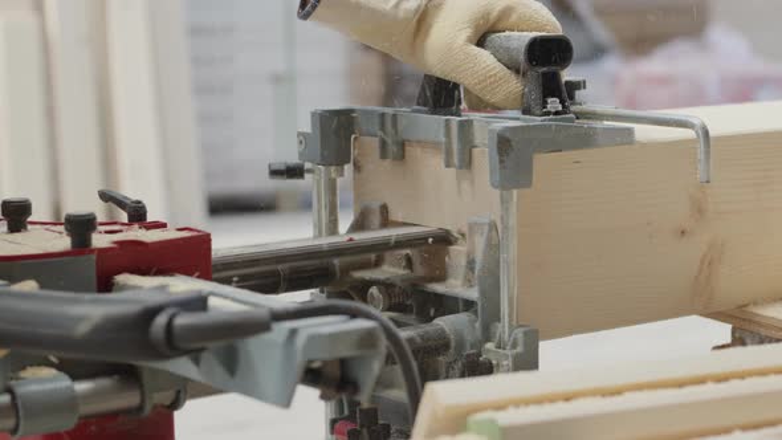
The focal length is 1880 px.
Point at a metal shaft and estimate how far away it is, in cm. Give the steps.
Location: (324, 248)
Edges: (212, 264), (448, 232)
Size in pixels = √((448 - 212)² + (264 - 232)²) = 238 px
Physical size ≈ 24.0 cm
Distance = focal length · physical size / size in pixels = 1880 · 24.0 / 238 = 189.6 cm
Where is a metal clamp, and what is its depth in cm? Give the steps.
Location: (660, 123)
Edges: (573, 106), (711, 147)
Size in pixels = √((711 - 573)² + (147 - 106)²) = 144 px
Physical size ≈ 14.5 cm
Distance = focal length · physical size / size in pixels = 1880 · 14.5 / 144 = 189.3 cm
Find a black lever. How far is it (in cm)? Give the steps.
Location: (125, 204)
Edges: (98, 191), (146, 218)
Size in pixels = √((146 - 98)² + (218 - 191)²) = 55 px
Physical size ≈ 5.1 cm
Distance = focal length · physical size / size in pixels = 1880 · 5.1 / 55 = 174.3 cm
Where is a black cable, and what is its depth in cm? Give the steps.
Location: (385, 326)
Edges: (298, 304), (422, 385)
Size in pixels = √((422 - 298)² + (385 - 304)²) = 148 px
Physical size ≈ 11.4 cm
Distance = focal length · physical size / size in pixels = 1880 · 11.4 / 148 = 144.8 cm
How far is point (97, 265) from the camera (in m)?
1.632
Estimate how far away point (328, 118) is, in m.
2.076
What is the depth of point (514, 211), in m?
1.871
